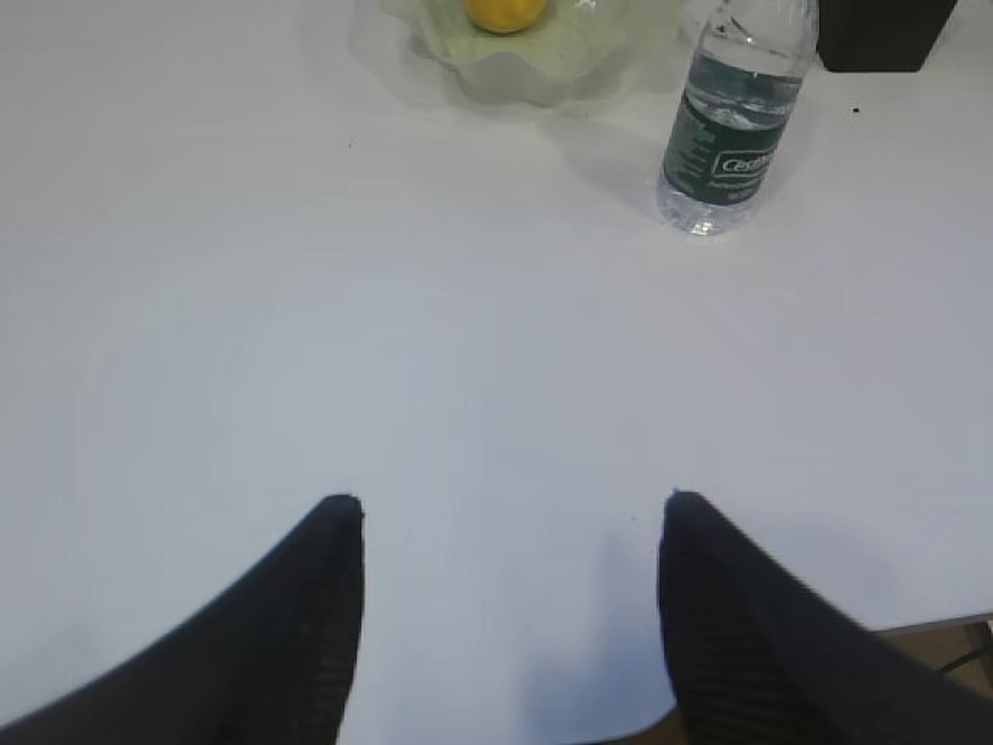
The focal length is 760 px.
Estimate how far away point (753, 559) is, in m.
0.10
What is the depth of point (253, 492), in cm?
35.6
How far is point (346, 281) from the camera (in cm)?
43.2
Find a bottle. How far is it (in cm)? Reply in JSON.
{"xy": [733, 126], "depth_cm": 40.1}
